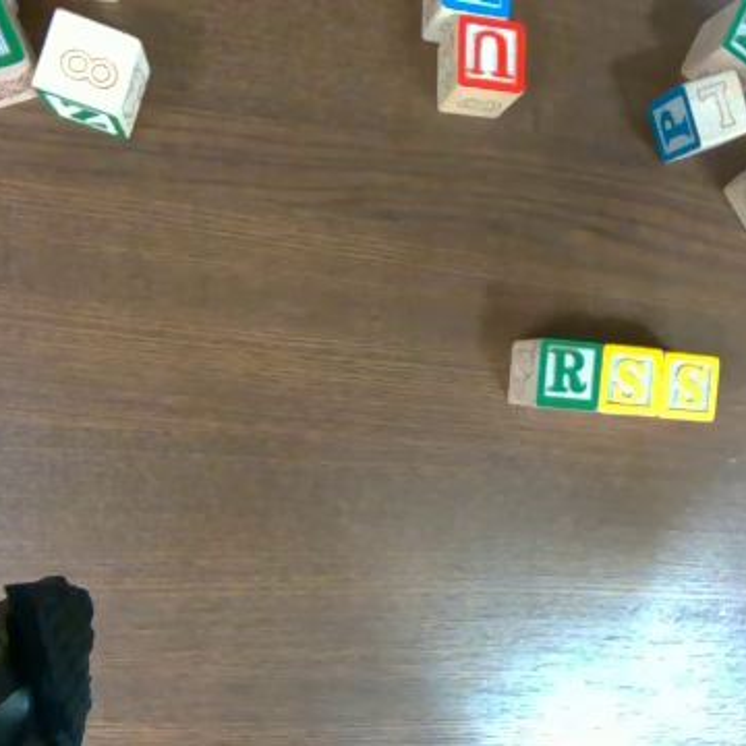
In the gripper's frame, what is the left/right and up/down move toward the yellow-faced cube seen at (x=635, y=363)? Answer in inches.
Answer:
3.8 inches right, 2.2 inches down
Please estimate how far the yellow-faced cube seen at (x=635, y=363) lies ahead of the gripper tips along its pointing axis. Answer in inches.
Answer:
7.9 inches
